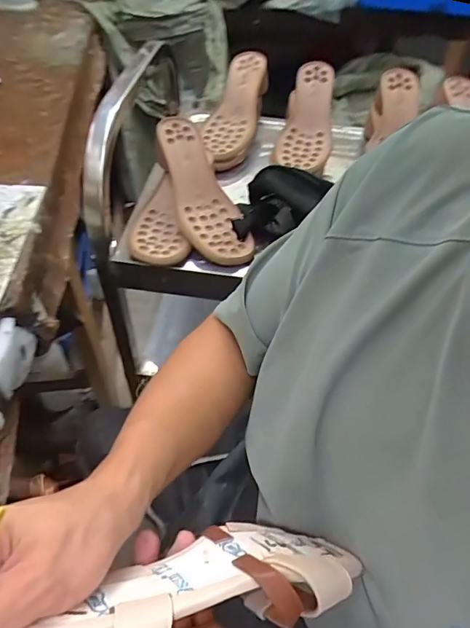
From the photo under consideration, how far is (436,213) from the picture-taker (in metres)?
0.254

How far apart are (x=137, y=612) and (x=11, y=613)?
0.059m

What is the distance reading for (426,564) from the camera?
0.782 ft

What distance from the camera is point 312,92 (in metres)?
0.783

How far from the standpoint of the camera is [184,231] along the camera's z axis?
0.612 metres

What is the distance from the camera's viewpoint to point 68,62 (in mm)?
1041

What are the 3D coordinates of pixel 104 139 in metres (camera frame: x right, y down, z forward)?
(-0.167, -0.223, 0.568)

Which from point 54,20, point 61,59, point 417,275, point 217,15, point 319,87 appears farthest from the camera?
point 217,15

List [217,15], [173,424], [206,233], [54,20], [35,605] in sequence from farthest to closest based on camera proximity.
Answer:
[217,15] > [54,20] > [206,233] > [173,424] > [35,605]

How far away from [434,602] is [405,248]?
0.192 metres

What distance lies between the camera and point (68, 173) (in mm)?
883

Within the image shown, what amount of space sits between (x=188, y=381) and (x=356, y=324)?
0.147 m

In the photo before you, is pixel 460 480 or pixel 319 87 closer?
pixel 460 480

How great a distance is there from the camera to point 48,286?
0.686m

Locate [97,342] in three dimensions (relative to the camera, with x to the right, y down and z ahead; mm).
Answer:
(-369, 75, 1197)

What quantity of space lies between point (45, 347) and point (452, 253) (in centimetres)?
59.0

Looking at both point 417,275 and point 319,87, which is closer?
point 417,275

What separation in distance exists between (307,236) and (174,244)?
0.994 feet

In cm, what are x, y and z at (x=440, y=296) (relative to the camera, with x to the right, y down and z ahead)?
(11.0, -0.9, 23.9)

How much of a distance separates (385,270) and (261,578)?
0.622 ft

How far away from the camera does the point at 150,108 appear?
136.1 cm

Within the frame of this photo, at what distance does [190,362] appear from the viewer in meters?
0.374

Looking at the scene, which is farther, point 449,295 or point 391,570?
point 391,570
